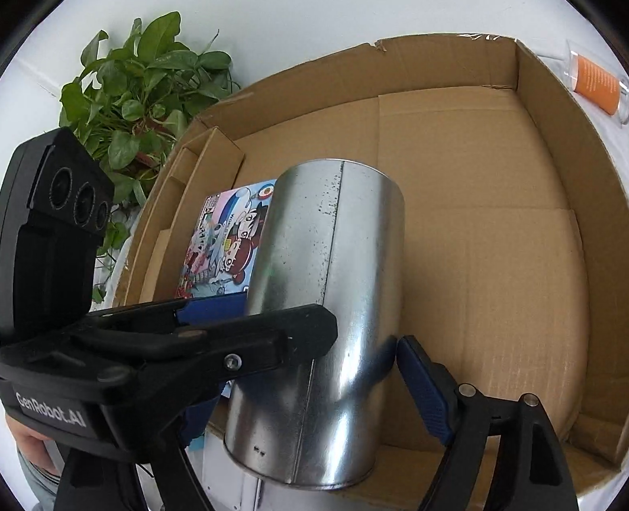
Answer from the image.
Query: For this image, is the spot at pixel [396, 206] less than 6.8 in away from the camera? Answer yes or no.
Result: yes
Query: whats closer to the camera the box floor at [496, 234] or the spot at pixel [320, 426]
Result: spot at pixel [320, 426]
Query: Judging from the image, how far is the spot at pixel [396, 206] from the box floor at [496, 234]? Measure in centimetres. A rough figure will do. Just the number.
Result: 9
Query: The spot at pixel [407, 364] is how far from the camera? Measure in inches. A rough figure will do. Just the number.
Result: 4
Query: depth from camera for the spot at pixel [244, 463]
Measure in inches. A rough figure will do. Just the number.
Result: 3
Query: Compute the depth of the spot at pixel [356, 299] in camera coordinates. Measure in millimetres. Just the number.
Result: 95
